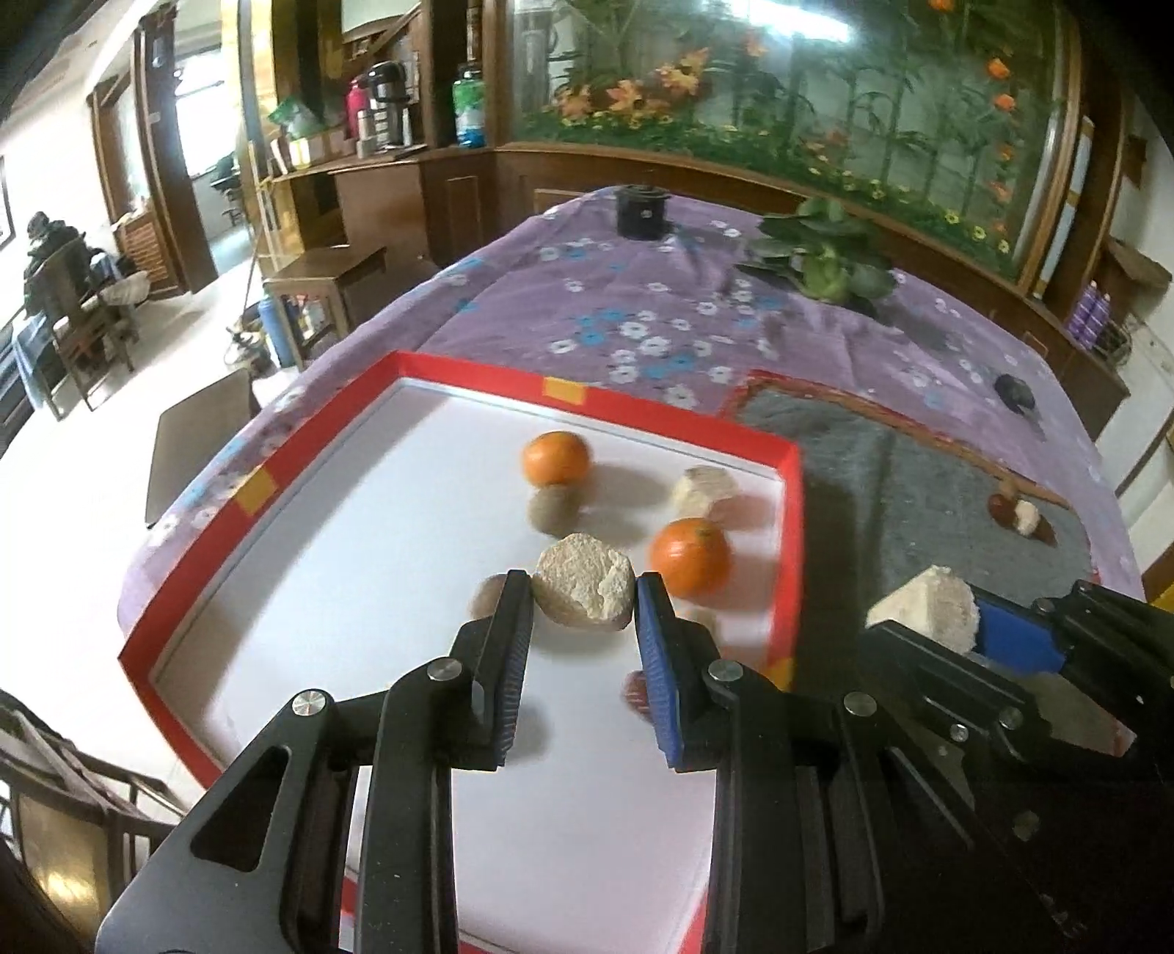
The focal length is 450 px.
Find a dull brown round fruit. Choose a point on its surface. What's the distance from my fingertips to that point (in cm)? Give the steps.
Where the fingertips would meet: at (580, 597), depth ≈ 13.1 cm
Dull brown round fruit: at (552, 511), depth ≈ 19.5 cm
Forward = object depth − fingertip depth = 19.5 − 13.1 = 6.4 cm
Right of the fingertips ≈ -1.2 cm
Down from the fingertips ≈ -2.1 cm
Straight-line distance = √(forward² + right² + down²) = √(6.4² + (-1.2)² + (-2.1)²) = 6.8 cm
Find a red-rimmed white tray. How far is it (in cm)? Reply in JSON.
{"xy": [340, 571], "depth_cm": 18.8}
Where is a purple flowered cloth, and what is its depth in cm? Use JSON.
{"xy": [666, 323], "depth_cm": 36.0}
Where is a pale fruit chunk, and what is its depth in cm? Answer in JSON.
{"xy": [585, 584], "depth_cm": 11.7}
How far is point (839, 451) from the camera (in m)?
0.263
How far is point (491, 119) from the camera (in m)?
1.074
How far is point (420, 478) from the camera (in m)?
0.230
